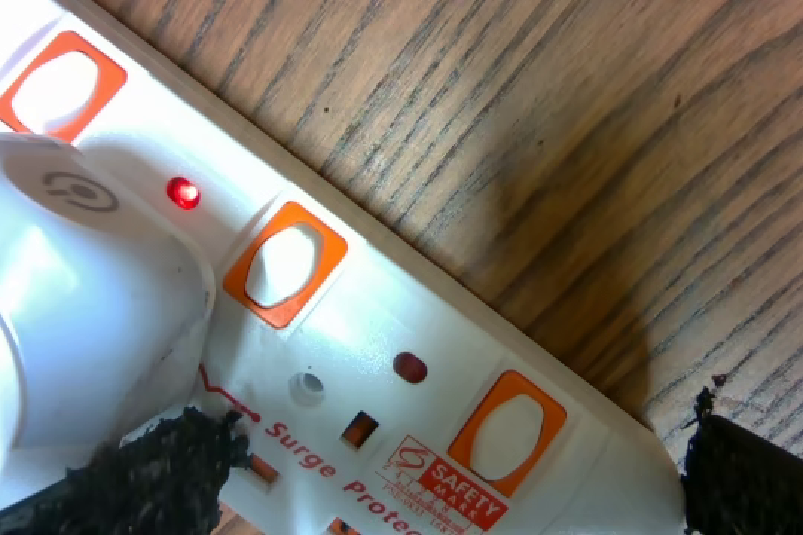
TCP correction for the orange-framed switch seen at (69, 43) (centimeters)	7.6 left; 7.2 up
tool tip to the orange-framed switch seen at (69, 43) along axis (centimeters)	3.0
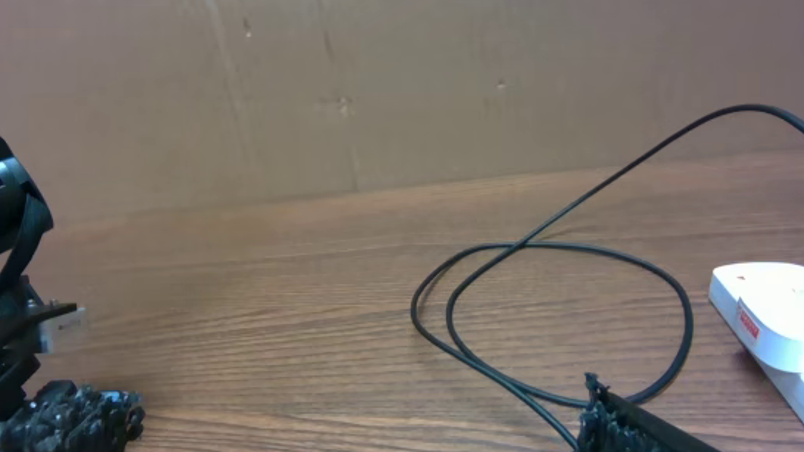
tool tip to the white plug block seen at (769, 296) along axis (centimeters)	17.2
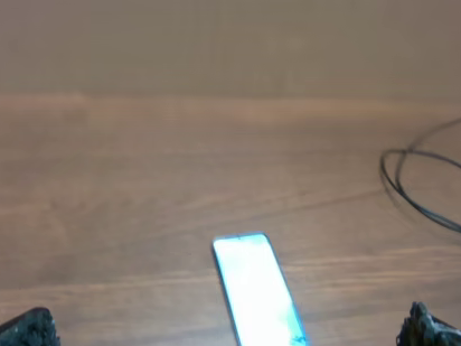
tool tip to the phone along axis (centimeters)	25.3
